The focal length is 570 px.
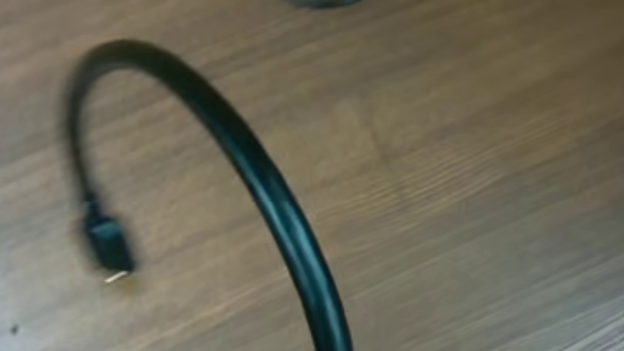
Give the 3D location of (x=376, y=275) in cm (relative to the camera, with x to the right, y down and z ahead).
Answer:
(4.3, 6.6, 37.3)

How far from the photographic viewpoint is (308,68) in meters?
0.401

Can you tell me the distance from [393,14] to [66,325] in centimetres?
30.6

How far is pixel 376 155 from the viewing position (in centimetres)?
39.0

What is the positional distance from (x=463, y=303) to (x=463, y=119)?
129 mm

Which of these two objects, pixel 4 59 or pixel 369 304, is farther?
pixel 4 59

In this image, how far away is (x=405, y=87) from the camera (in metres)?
0.401

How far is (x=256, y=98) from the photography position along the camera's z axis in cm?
39.6

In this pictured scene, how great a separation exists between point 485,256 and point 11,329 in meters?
0.309

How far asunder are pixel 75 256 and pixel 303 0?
23.5cm

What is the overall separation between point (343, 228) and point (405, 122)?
0.287ft

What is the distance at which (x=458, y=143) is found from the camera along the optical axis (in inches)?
15.52

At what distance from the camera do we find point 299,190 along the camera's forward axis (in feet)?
1.257

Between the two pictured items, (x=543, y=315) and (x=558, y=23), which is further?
(x=558, y=23)

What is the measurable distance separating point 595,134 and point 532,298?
5.06 inches

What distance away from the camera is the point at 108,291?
1.198ft

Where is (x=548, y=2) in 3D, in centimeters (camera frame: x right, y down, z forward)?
(18.0, -13.2, 42.0)

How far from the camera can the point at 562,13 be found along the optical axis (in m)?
0.418

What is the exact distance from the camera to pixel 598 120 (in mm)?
402

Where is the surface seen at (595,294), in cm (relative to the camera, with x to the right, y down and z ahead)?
(19.4, 8.2, 37.5)

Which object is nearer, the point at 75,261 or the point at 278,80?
the point at 75,261
